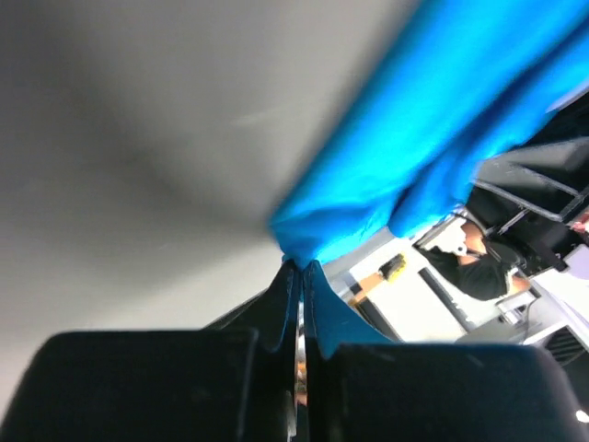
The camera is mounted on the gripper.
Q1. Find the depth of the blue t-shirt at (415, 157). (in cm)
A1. 16.4

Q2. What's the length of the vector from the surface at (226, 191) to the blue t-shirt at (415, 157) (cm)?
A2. 10.2

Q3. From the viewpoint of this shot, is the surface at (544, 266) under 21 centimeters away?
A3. no

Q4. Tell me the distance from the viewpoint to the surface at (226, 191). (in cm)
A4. 9.5

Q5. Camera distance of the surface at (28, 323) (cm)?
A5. 8.9

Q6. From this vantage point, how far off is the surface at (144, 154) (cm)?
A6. 6.5

